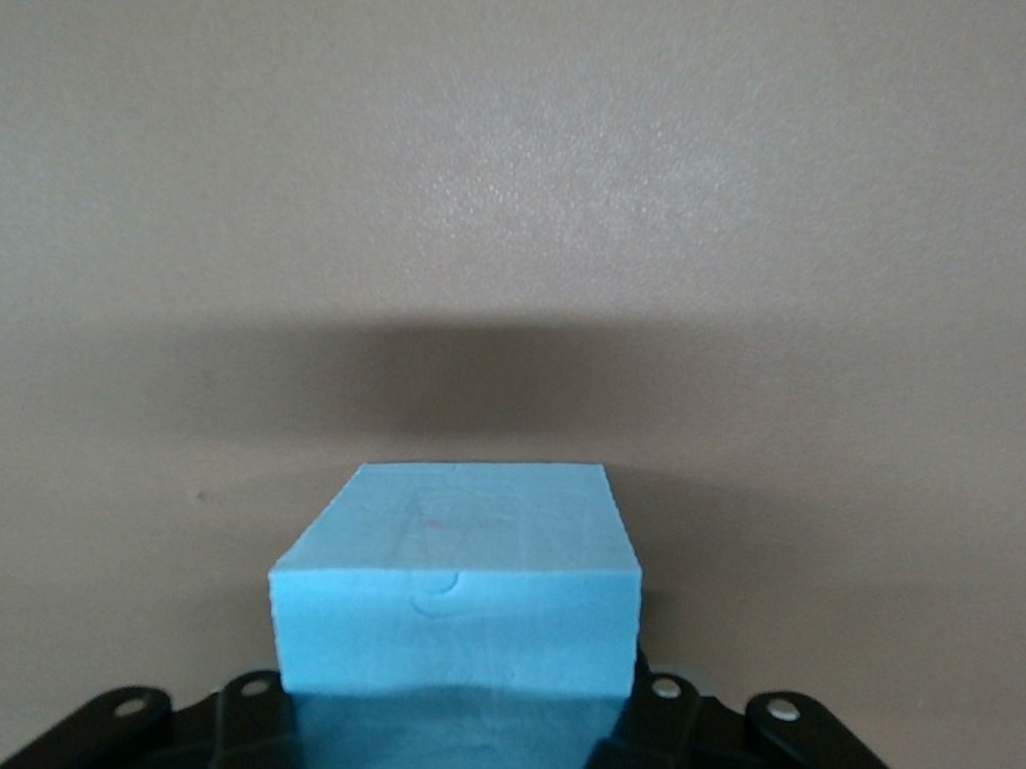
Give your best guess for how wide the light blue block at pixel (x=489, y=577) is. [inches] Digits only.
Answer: 2.4
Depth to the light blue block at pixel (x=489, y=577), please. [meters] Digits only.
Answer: 0.102
